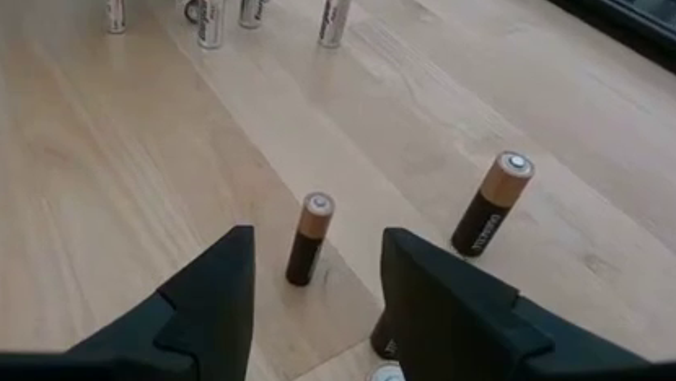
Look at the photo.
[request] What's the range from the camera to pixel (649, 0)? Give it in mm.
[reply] Approximately 2464 mm
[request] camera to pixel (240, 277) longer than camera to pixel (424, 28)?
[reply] No
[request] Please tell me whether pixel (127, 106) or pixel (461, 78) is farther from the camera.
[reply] Pixel (461, 78)
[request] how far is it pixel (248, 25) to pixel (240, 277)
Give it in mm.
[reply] Approximately 255 mm
